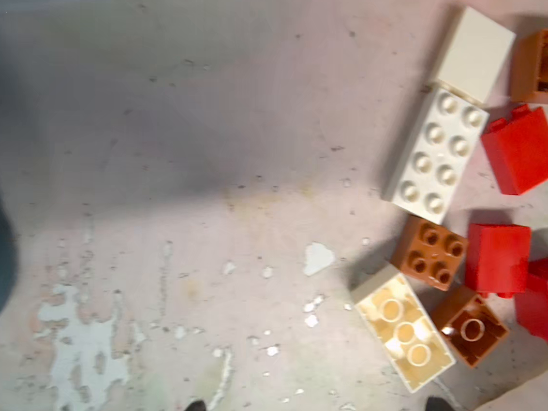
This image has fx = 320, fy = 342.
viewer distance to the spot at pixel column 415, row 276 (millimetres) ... 178
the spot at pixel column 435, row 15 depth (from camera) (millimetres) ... 181
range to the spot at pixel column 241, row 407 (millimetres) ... 208
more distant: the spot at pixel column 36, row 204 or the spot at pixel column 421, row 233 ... spot at pixel column 36, row 204
